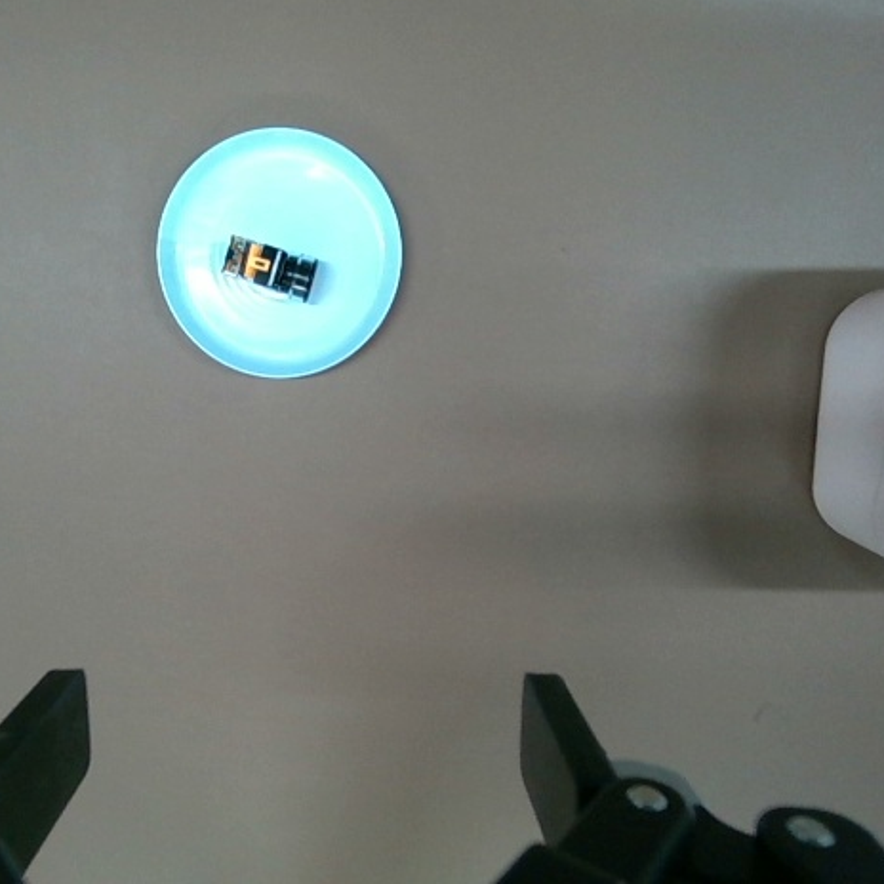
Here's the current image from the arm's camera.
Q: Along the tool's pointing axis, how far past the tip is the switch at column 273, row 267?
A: 39.0 centimeters
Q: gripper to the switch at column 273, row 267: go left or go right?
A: left
